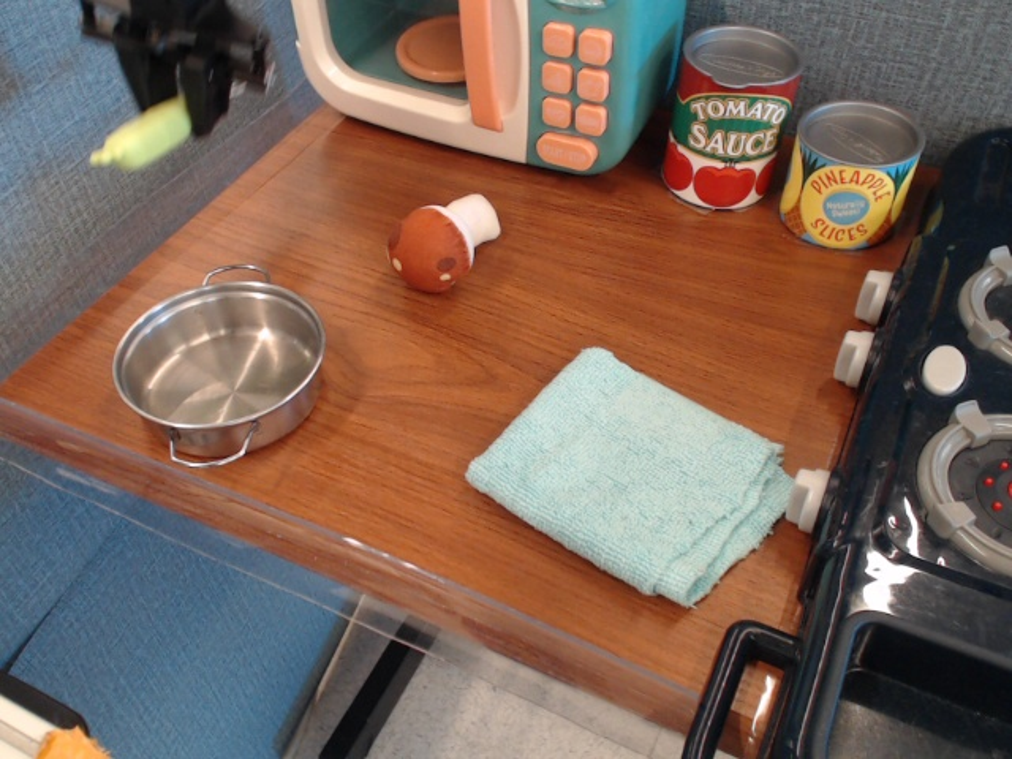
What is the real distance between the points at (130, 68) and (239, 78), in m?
0.057
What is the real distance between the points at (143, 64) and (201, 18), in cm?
4.2
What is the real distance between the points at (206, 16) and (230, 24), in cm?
1.3
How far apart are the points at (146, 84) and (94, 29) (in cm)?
3.6
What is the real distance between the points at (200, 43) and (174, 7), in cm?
2.5
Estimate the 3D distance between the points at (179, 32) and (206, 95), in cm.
3.3
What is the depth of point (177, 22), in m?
0.460
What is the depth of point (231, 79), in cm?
48.5
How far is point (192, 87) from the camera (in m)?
0.484
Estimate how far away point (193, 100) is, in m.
0.491
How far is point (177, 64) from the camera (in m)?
0.488
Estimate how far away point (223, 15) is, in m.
0.474
